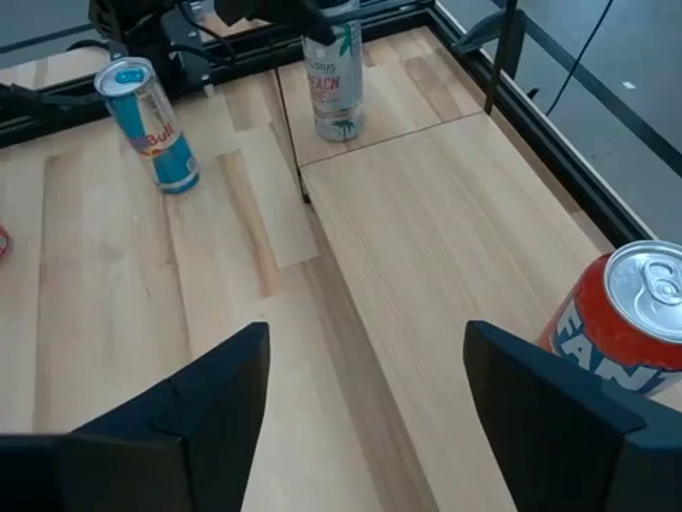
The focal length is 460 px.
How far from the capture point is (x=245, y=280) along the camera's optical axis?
1.422ft

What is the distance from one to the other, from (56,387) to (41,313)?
83 mm

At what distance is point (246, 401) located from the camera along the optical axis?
8.3 cm

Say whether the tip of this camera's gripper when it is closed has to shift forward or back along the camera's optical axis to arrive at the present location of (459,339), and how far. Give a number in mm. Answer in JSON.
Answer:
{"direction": "forward", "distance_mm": 226}

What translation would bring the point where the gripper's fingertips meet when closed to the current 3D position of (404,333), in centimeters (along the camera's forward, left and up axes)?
(23.3, -3.9, -3.8)

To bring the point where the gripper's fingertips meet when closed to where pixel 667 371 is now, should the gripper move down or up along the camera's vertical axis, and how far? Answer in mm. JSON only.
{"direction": "down", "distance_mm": 33}

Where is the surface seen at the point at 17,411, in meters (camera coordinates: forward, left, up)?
(0.379, 0.274, -0.132)

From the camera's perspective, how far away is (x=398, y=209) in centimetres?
40.6

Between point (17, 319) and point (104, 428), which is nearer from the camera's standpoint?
point (104, 428)

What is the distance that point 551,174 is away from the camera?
0.47 metres

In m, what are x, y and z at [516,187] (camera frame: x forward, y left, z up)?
(0.410, -0.155, 0.061)

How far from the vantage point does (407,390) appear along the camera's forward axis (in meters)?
0.32

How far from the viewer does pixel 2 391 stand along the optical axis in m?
0.39

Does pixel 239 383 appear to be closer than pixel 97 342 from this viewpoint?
Yes

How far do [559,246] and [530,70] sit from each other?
1.84m

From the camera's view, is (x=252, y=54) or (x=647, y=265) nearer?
(x=647, y=265)

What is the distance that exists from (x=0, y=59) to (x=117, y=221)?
101.57 inches

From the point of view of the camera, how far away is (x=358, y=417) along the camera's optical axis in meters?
0.36

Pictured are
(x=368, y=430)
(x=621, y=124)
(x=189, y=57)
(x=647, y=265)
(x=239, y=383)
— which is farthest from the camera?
(x=621, y=124)

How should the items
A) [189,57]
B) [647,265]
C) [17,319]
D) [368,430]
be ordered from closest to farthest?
[647,265], [368,430], [17,319], [189,57]

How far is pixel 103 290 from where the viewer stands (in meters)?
0.44

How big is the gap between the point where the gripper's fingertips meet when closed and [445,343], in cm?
24.0

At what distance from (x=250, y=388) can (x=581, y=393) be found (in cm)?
5.6

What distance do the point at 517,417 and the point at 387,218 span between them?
32.6 cm

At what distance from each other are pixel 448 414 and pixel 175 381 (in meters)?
0.27

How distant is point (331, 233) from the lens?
0.40 m

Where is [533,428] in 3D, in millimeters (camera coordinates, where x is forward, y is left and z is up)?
(78, -33, -29)
